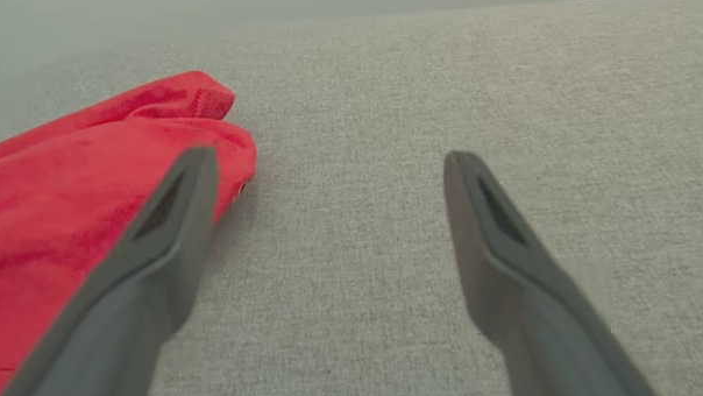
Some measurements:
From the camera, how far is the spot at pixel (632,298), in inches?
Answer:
8.1in
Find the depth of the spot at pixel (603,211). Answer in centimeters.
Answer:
23.5cm
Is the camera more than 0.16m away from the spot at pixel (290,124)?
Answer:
Yep
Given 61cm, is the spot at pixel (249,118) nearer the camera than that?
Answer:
Yep
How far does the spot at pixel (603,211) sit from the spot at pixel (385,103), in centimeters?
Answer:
12.2cm
